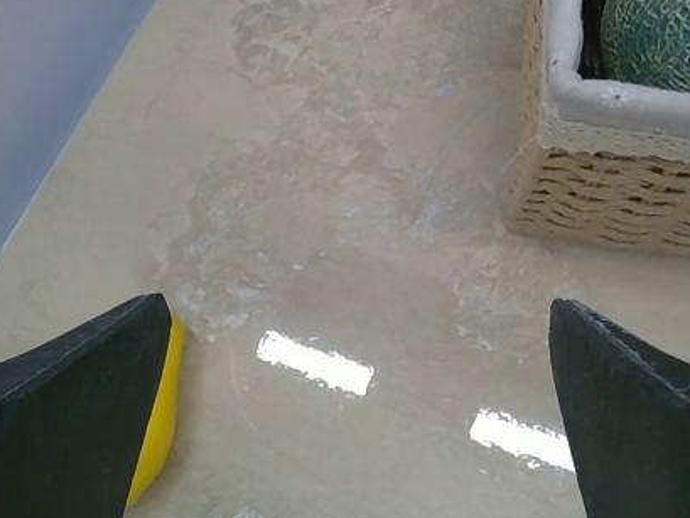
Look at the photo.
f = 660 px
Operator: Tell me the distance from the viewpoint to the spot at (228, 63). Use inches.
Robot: 19.7 in
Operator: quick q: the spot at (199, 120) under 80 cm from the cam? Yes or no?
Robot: yes
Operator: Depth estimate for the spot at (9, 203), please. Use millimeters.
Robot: 475 mm
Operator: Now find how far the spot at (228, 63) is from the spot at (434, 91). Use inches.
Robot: 6.2 in
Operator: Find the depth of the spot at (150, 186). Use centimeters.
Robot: 47.1 cm
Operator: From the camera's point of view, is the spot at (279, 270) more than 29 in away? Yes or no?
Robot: no
